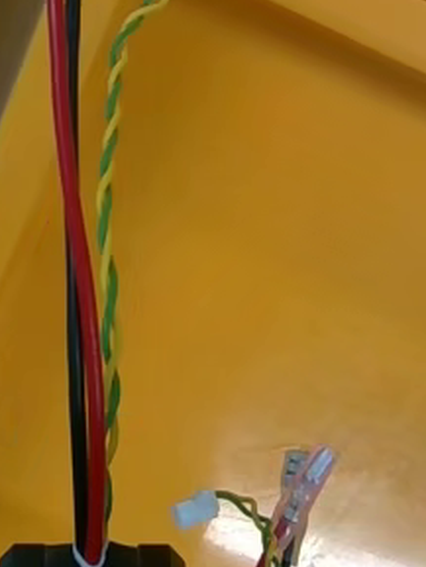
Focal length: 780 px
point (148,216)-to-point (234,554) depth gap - 0.067 m
